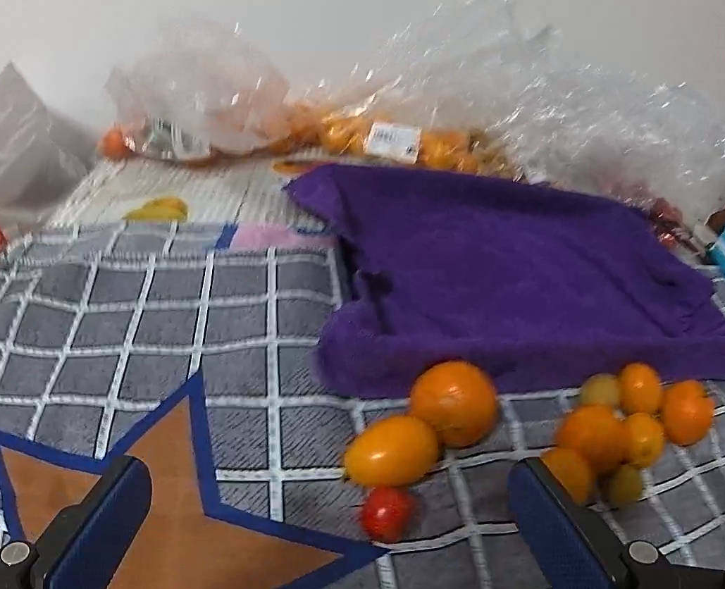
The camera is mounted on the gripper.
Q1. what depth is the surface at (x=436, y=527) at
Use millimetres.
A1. 166 millimetres

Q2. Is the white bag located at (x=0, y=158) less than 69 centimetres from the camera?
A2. yes

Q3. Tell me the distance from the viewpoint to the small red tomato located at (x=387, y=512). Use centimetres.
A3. 15.6 centimetres

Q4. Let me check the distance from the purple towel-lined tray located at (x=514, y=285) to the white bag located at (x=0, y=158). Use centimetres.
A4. 53.8 centimetres

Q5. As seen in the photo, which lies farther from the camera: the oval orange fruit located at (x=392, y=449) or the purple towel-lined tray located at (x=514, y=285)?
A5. the purple towel-lined tray

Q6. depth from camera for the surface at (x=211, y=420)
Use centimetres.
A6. 19.2 centimetres

